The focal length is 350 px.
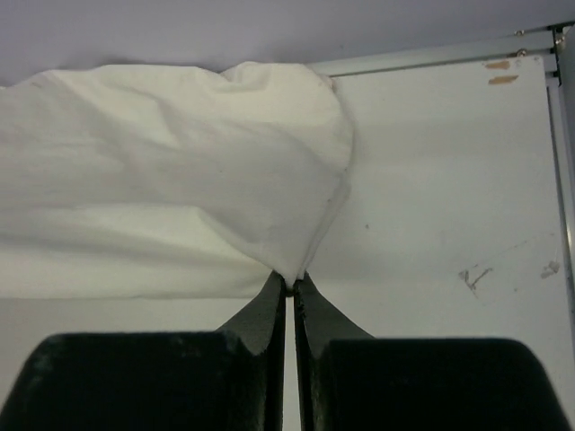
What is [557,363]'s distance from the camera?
0.369 meters

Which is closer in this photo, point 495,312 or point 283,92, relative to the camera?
point 495,312

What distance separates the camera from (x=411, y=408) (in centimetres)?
3.0

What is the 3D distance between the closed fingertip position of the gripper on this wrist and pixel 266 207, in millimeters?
265

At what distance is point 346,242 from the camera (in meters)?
0.421

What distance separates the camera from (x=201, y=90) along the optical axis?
17.50 inches

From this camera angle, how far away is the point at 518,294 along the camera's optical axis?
38.2cm

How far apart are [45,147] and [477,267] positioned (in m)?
0.559

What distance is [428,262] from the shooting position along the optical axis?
40.3cm

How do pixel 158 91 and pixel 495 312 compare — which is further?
pixel 158 91

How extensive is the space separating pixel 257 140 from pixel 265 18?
131 mm

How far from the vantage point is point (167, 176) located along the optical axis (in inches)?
16.88

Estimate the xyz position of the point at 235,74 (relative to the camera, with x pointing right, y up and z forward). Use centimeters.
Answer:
(-7.5, 18.6, 44.7)

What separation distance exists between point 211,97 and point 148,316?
0.292m

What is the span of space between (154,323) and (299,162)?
27.8 centimetres

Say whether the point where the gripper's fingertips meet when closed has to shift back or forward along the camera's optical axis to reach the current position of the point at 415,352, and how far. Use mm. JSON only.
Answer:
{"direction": "back", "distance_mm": 117}

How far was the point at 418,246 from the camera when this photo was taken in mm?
406

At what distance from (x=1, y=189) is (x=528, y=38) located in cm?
68.0

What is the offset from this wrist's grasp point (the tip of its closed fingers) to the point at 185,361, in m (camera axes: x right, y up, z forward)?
(-0.009, 0.005, -0.117)

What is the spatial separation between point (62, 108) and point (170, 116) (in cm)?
14.8

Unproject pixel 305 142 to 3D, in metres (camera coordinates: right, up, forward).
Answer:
(0.014, 0.095, 0.428)

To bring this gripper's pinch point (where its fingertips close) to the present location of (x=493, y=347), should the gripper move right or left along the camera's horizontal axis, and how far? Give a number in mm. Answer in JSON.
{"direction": "right", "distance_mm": 20}

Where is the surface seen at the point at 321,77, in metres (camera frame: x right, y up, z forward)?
(0.033, 0.179, 0.439)

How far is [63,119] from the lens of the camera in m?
0.458

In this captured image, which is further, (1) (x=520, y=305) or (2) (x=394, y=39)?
(2) (x=394, y=39)
